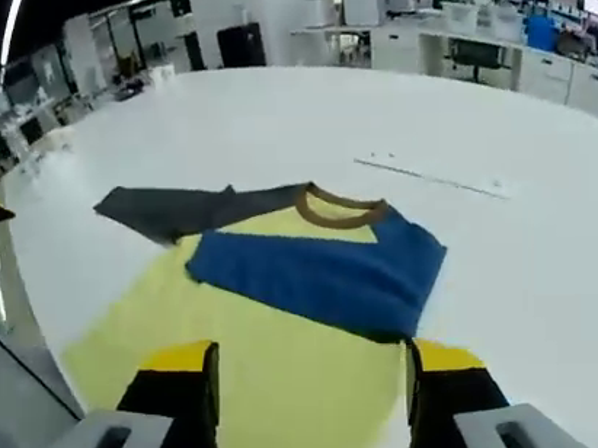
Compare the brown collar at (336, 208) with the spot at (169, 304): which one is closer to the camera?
the spot at (169, 304)
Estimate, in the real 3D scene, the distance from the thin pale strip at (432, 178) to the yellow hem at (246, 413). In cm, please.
approximately 43 cm
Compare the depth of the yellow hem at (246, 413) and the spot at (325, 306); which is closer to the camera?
the yellow hem at (246, 413)
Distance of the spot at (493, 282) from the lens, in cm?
approximately 30 cm
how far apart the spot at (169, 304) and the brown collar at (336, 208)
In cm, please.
approximately 26 cm
